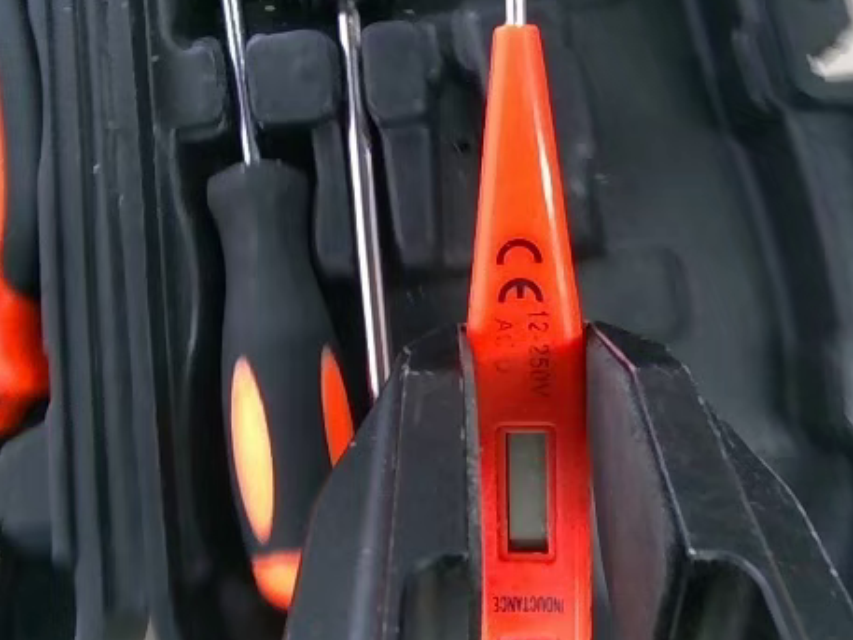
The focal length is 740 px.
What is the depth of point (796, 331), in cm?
14.3
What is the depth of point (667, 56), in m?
0.15
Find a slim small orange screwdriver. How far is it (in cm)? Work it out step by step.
Location: (523, 318)
Edge pixels: (470, 301), (574, 298)
Span in pixels = sqrt((574 - 470)^2 + (301 - 298)^2) = 104 px
Actual span: about 1.4 cm
Depth = focal length * actual span / span in pixels = 740 * 1.4 / 104 = 10.0 cm
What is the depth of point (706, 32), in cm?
15.3
